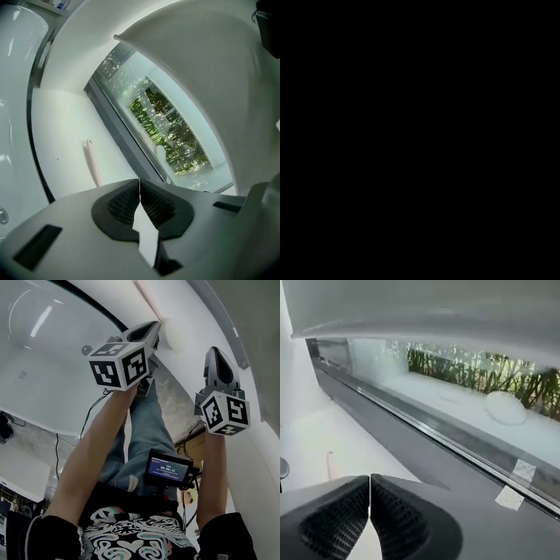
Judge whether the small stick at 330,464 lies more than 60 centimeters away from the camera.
No
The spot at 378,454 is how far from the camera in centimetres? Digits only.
37.2
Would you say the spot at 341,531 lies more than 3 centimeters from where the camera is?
Yes
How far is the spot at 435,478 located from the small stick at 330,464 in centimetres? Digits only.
24.2
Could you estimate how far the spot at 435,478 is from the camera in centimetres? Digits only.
28.6
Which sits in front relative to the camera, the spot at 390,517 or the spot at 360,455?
spot at 390,517
